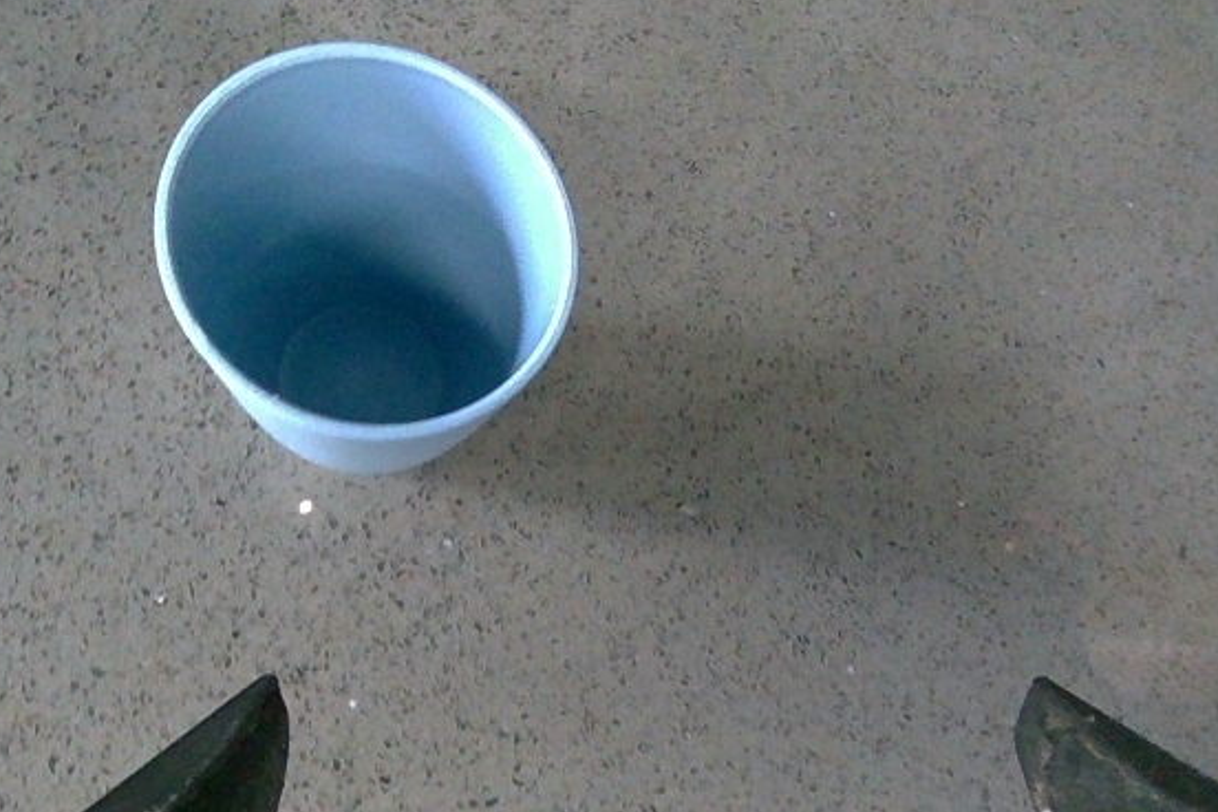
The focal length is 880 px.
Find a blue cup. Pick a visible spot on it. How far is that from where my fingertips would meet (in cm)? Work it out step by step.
Where the fingertips would meet: at (642, 710), depth: about 10.2 cm
Blue cup: at (367, 246), depth: about 23.5 cm
Forward = object depth - fingertip depth = 23.5 - 10.2 = 13.3 cm
Right of the fingertips: about -6.2 cm
Down from the fingertips: about -9.6 cm
Distance = sqrt(forward^2 + right^2 + down^2) = sqrt(13.3^2 + (-6.2)^2 + (-9.6)^2) = 17.5 cm
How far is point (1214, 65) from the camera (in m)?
0.378
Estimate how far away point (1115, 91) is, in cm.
36.2
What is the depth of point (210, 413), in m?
0.254
